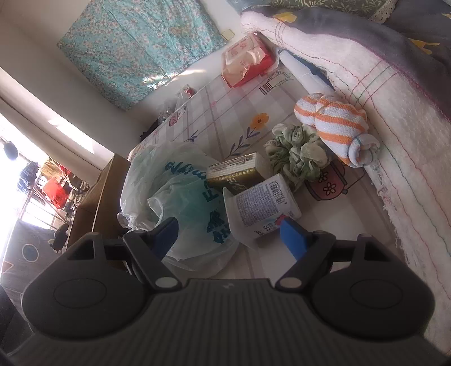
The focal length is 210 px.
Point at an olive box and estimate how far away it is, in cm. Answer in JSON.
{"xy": [237, 172], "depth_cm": 23.1}
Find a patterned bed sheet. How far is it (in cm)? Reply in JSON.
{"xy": [225, 118], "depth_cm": 41.9}
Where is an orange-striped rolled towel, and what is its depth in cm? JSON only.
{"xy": [335, 127], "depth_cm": 16.4}
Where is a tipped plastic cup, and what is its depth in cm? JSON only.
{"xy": [262, 205], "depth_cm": 19.2}
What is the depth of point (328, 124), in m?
0.174
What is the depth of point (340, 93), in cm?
20.9
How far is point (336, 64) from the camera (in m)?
0.210
